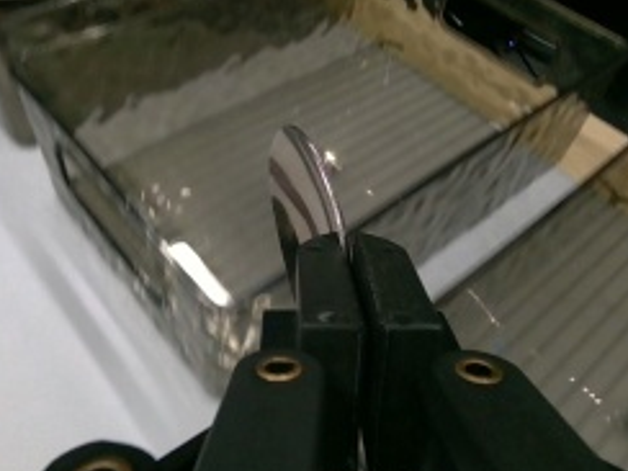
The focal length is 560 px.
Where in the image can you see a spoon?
(307, 194)

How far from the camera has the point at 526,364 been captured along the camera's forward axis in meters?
0.25

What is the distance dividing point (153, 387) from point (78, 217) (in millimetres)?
95

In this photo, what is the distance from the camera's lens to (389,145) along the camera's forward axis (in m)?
0.34

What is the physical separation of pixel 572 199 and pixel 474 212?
68 mm

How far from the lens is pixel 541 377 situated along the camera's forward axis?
0.25 m

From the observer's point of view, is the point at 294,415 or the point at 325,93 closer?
the point at 294,415

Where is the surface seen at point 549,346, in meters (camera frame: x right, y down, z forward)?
(0.107, 0.050, 0.258)

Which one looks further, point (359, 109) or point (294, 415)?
point (359, 109)

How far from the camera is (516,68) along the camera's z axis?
13.54 inches

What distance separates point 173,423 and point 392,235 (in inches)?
4.45

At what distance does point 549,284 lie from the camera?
27.9cm

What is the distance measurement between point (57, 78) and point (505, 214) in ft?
0.77

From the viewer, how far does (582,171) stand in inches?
13.21

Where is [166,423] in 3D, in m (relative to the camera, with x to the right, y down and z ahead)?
(-0.058, 0.074, 0.216)

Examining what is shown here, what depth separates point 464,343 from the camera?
0.828 ft

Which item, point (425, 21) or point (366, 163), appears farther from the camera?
point (425, 21)

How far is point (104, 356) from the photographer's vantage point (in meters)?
0.23
